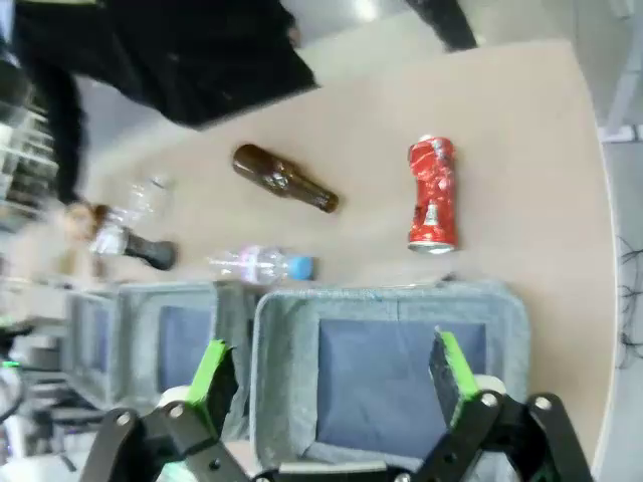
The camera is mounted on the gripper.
> Measured from the camera, is the spot at pixel (118, 456) farther than the blue cap near (299, 267)? Yes or no?
no
> At what distance from the camera does the spot at pixel (338, 150) appear? No need to be exact.
approximately 50 cm
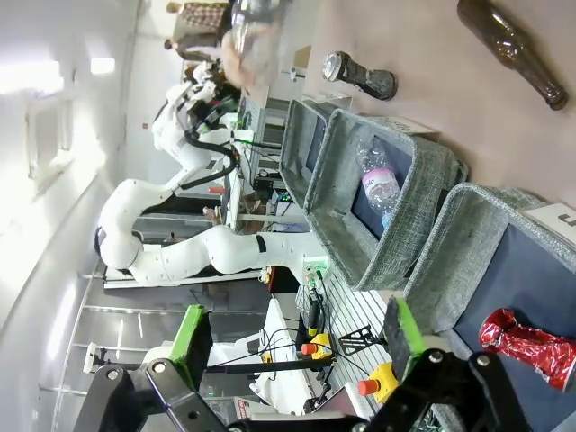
> Measured from the camera, is the red can near (531, 346) farther than the spot at pixel (427, 76)? Yes or no?
no
> At what distance from the camera does the basket near (455, 243) appear? No need to be exact.
approximately 35 cm
